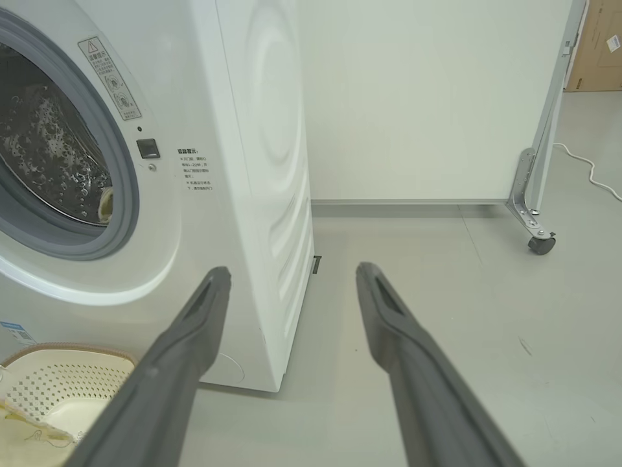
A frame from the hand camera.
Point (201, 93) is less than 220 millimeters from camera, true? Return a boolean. False
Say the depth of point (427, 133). 86.7 centimeters.
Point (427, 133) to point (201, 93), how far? 72.7 centimeters.
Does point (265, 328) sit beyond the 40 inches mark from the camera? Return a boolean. False
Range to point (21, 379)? 52.8 centimeters.
